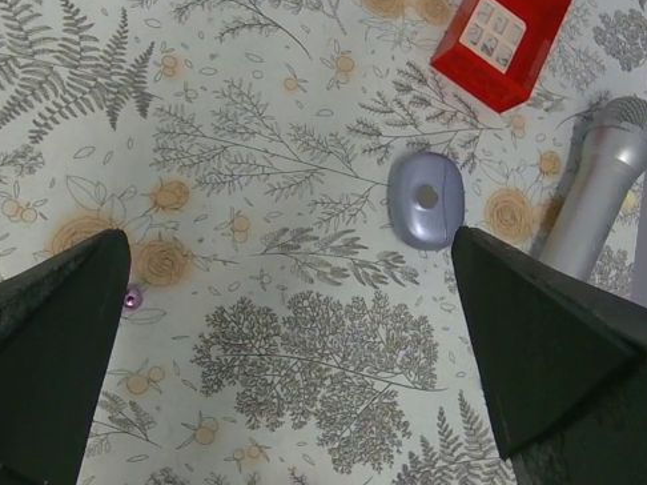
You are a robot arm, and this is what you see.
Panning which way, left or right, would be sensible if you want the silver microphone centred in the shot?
Right.
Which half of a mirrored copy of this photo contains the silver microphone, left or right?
Left.
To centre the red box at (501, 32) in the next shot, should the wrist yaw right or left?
Right.
